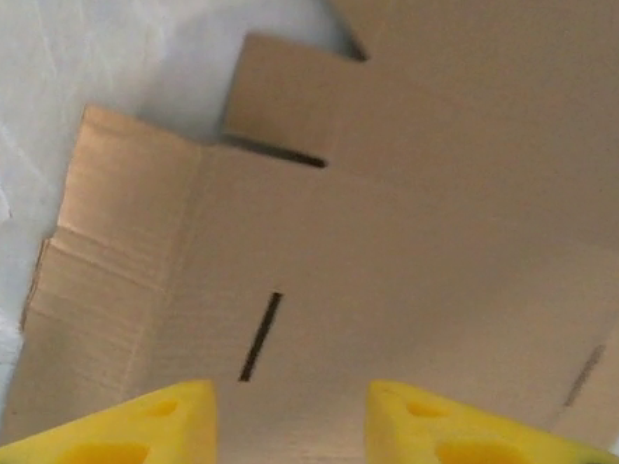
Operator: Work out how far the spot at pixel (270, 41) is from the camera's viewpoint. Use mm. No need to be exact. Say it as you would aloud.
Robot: one hundred eighty-four millimetres
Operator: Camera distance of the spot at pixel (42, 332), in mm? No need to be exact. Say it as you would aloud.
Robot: one hundred ninety-one millimetres
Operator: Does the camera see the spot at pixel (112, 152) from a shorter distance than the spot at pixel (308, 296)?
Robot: yes
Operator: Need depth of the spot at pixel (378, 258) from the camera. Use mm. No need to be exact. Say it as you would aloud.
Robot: two hundred twenty millimetres
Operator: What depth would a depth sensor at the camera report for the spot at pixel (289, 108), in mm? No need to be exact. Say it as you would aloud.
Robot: one hundred ninety-three millimetres
